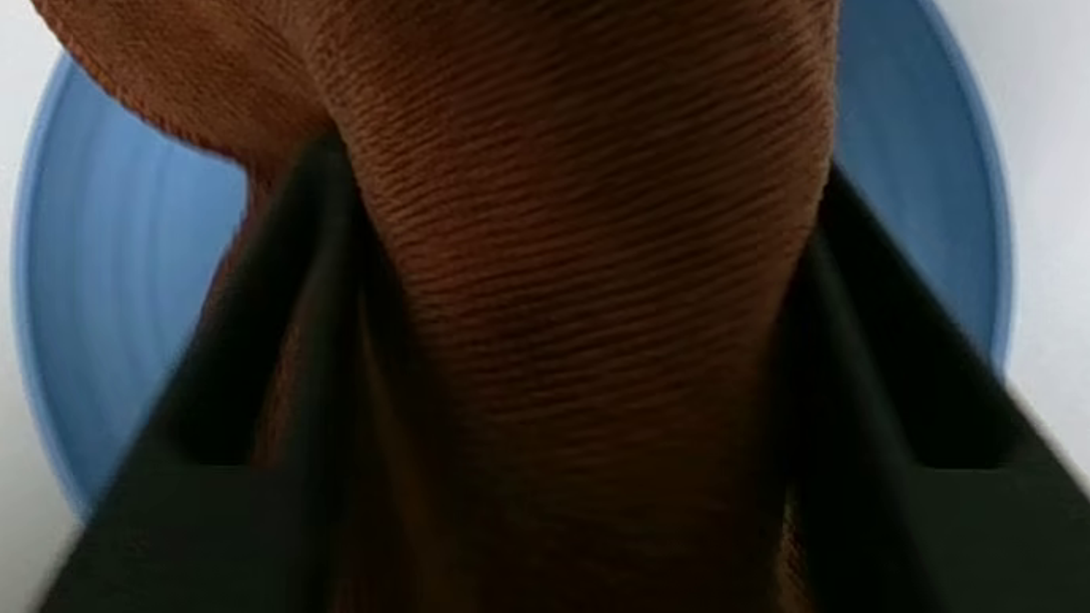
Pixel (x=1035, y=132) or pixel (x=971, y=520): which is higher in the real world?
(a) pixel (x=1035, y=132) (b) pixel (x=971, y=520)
(b)
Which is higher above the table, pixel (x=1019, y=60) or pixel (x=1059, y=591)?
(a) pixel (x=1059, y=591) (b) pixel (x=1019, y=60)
(a)
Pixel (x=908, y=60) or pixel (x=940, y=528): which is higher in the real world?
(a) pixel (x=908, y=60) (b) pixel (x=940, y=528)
(b)
